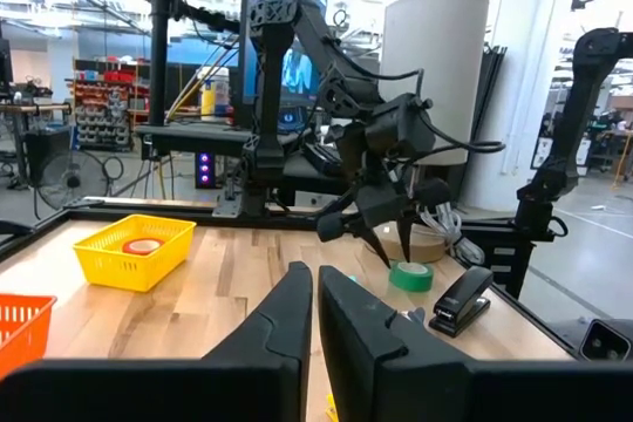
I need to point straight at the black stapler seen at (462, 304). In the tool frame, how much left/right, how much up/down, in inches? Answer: right 7.7 inches, down 7.3 inches
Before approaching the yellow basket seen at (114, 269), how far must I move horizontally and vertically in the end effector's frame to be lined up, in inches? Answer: left 8.6 inches, down 6.7 inches
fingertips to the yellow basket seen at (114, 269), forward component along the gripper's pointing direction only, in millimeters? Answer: 323 millimeters
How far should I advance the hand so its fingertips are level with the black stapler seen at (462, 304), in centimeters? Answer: 27.2 centimeters
